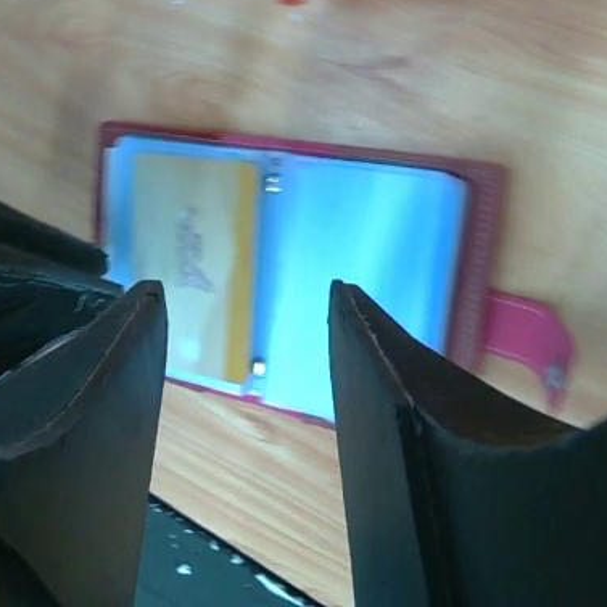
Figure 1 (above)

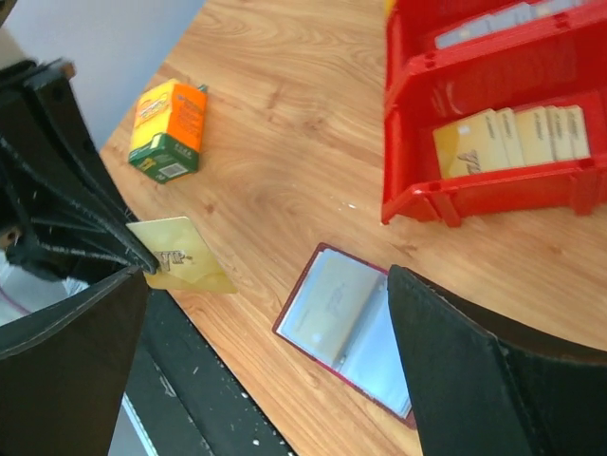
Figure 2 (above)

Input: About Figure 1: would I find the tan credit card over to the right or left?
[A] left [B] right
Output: [A] left
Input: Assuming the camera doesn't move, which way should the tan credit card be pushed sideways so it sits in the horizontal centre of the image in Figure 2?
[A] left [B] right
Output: [A] left
